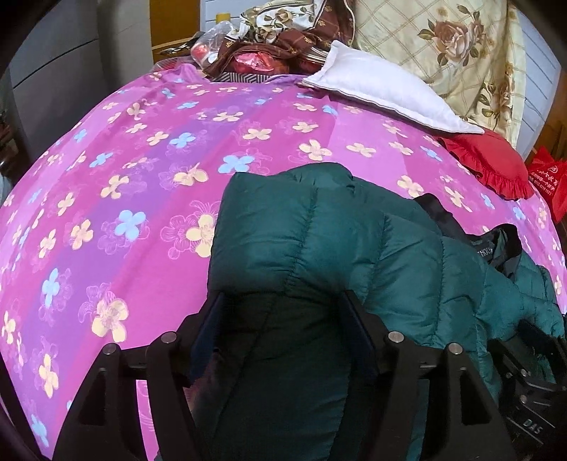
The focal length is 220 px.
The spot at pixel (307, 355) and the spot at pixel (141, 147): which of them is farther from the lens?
It's the spot at pixel (141, 147).
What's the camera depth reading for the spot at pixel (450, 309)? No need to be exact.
0.10 meters from the camera.
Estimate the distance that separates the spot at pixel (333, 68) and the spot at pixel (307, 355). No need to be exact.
Close to 0.55 meters.
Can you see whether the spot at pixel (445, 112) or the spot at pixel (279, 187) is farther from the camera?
The spot at pixel (445, 112) is more distant.
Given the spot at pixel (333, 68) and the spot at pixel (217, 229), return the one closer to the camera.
The spot at pixel (217, 229), by the look of it.
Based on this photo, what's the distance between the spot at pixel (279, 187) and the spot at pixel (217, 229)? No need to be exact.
~0.04 meters
